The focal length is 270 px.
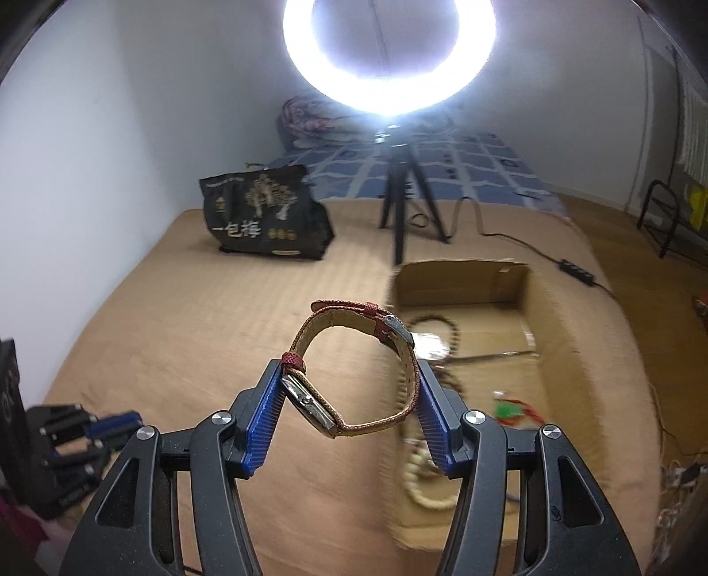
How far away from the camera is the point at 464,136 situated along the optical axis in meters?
1.04

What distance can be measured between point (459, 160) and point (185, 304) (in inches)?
33.80

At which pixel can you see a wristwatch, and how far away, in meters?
(350, 368), 0.273 meters

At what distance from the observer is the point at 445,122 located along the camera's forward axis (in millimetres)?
851

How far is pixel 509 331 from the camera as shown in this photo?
0.866 ft

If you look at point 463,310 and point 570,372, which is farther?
point 463,310

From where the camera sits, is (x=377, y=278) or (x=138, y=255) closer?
(x=377, y=278)

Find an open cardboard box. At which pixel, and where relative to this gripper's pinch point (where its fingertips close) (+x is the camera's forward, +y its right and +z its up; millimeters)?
[571,337], offset (56, 202, -2)

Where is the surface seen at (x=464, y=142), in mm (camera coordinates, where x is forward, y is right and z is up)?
(962, 497, 655)

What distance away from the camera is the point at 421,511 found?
157 millimetres

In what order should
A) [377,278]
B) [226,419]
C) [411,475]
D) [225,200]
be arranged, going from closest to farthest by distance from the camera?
[226,419], [411,475], [377,278], [225,200]

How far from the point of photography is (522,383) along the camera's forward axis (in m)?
0.22

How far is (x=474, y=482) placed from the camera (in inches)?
1.94

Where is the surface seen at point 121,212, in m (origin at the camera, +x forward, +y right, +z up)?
(0.449, -0.530, 0.192)

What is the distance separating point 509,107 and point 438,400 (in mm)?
1638

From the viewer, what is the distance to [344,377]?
10.44 inches

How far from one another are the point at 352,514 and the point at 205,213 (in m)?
0.50

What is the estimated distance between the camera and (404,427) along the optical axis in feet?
0.69

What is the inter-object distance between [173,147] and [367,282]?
65.7 centimetres
